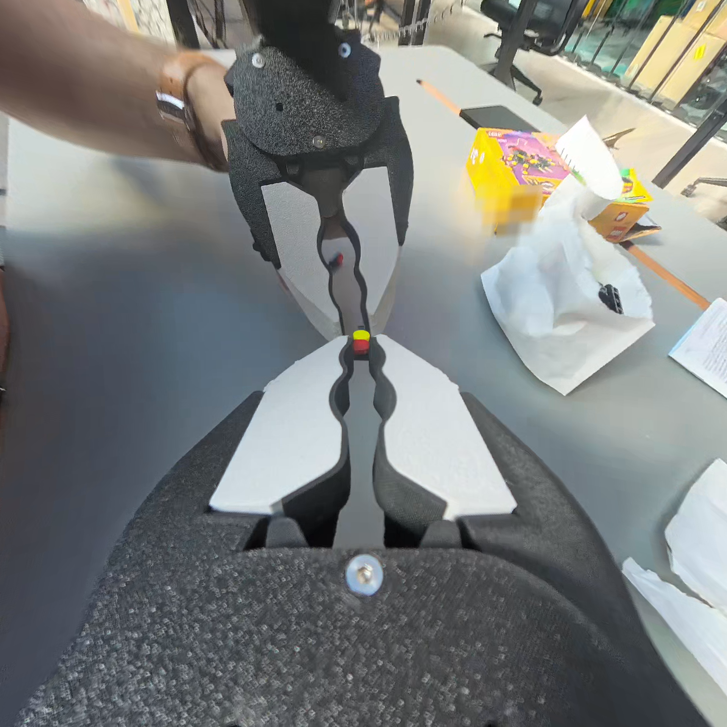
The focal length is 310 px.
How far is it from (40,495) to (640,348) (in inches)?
17.87

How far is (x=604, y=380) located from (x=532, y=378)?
6.4 centimetres

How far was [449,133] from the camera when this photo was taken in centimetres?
45.6

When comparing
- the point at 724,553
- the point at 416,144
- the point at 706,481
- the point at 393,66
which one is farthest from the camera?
the point at 393,66

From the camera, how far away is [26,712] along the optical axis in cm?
13.1

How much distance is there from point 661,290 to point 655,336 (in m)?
0.074

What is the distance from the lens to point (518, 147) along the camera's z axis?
352 millimetres

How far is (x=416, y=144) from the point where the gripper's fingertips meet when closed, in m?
0.418

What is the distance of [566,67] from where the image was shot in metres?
3.121

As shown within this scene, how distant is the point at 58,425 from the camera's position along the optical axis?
0.192m

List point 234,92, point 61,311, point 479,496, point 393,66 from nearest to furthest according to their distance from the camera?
1. point 479,496
2. point 234,92
3. point 61,311
4. point 393,66

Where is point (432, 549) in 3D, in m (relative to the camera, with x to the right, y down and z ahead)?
(0.013, 0.034, 0.056)

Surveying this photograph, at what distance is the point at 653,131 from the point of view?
2.474 m

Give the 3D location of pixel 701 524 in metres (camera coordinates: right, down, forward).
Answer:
(0.208, 0.099, 0.188)

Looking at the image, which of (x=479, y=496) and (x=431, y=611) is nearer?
(x=431, y=611)

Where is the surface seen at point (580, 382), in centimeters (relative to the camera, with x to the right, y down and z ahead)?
(16.0, 1.4, 22.5)

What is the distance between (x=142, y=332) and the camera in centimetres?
23.2

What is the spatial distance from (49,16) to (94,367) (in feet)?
0.737

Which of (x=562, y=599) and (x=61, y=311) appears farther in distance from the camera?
(x=61, y=311)

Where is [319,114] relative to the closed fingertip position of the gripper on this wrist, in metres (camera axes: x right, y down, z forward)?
(-0.021, -0.111, 0.005)

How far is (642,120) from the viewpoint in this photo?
2.588 meters

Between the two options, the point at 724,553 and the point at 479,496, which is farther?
the point at 724,553

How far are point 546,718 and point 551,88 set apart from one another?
4.060 metres

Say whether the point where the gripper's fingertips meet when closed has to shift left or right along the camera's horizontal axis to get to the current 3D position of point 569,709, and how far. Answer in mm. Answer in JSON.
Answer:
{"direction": "right", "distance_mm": 26}

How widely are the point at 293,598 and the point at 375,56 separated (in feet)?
0.691

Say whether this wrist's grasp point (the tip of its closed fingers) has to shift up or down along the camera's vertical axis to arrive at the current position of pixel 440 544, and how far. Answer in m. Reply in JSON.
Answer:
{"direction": "down", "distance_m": 0.044}

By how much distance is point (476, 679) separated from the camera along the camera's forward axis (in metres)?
0.040
